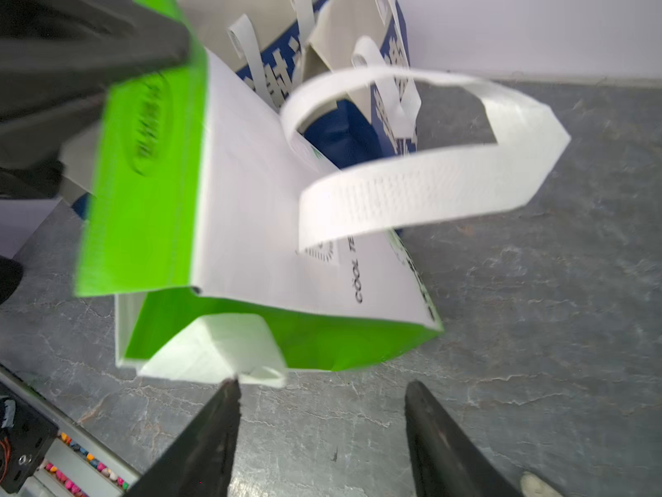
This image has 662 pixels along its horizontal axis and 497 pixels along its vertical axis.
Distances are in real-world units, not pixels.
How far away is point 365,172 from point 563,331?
1.121ft

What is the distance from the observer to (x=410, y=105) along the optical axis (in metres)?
0.34

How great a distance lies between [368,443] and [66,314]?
503 mm

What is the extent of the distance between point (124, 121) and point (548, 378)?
402 millimetres

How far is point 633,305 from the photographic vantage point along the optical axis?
12.64 inches

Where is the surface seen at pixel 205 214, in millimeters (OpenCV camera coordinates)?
(-41, -11, 90)

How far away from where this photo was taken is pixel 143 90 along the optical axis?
94mm

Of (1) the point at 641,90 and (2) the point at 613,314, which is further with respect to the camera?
(1) the point at 641,90

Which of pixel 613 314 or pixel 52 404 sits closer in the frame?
pixel 613 314

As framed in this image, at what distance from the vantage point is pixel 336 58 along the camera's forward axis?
0.709 ft

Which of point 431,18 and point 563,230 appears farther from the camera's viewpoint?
point 431,18

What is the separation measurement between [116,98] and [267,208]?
61 millimetres

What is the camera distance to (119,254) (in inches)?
3.18

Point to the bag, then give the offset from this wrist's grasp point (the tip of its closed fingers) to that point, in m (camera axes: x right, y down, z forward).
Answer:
(264,215), offset (-0.023, -0.060, 0.012)

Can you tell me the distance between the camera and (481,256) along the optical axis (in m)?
0.37

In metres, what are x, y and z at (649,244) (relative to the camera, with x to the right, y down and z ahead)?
(0.377, -0.004, 0.346)

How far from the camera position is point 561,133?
121 millimetres

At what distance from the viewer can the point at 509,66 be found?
1.665ft
